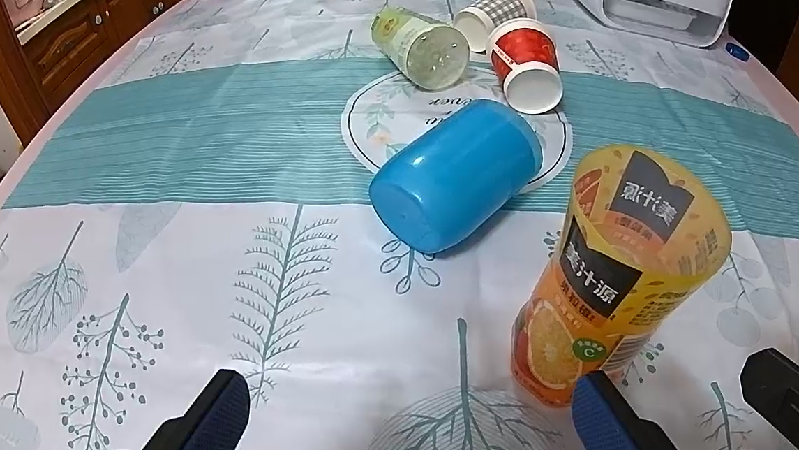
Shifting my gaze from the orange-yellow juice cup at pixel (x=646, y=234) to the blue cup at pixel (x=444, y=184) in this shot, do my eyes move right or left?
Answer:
left
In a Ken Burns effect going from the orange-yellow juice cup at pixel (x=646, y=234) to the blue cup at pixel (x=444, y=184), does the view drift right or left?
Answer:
left
